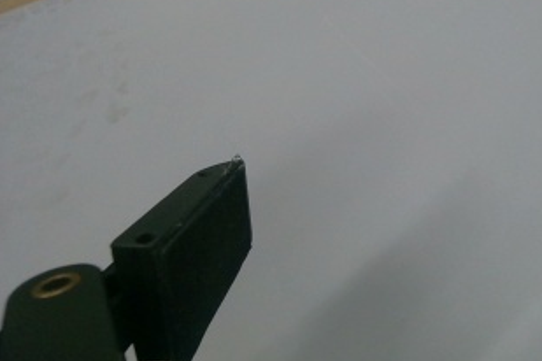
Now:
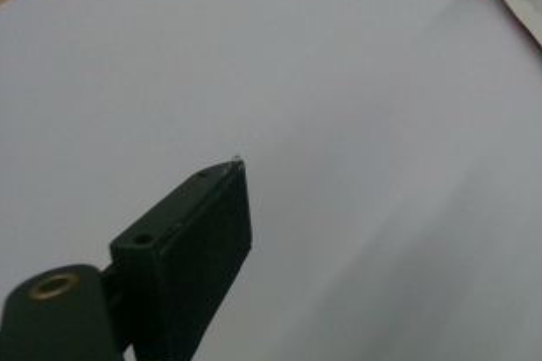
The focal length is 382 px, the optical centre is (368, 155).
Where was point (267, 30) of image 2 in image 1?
[382, 13]
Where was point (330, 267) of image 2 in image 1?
[448, 213]
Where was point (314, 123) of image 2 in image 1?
[430, 94]
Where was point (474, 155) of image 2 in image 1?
out of view
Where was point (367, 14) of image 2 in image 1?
[477, 11]
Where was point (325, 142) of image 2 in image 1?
[440, 111]
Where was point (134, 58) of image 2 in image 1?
[256, 20]
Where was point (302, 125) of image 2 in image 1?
[418, 94]
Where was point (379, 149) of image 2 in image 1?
[492, 123]
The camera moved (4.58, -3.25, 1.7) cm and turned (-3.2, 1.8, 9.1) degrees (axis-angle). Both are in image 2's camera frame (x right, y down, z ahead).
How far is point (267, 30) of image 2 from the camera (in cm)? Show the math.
Same point in image 1: (382, 13)
Lens distortion: small
Without the rotation = (382, 13) rotated by (3.2, -1.8, -9.1) degrees = (345, -11)
Disparity in x = 345 − 267 = 78 px
Pixels from centre = 345 − 368 = -23 px
Depth = (focal length × move right − pixels from centre × move ahead) ÷ disparity = (382 × 4.58 − (-23) × 1.7) ÷ 78 = (1749.56 − (-39.1)) ÷ 78 = 1788.66 ÷ 78 = 22.9 cm
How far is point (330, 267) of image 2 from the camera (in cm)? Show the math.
Same point in image 1: (448, 213)
Lens distortion: small
Without the rotation = (448, 213) rotated by (3.2, -1.8, -9.1) degrees = (442, 179)
Disparity in x = 442 − 330 = 112 px
Pixels from centre = 442 − 368 = 74 px
Depth = (focal length × move right − pixels from centre × move ahead) ÷ disparity = (382 × 4.58 − 74 × 1.7) ÷ 112 = (1749.56 − 125.8) ÷ 112 = 1623.76 ÷ 112 = 14.5 cm
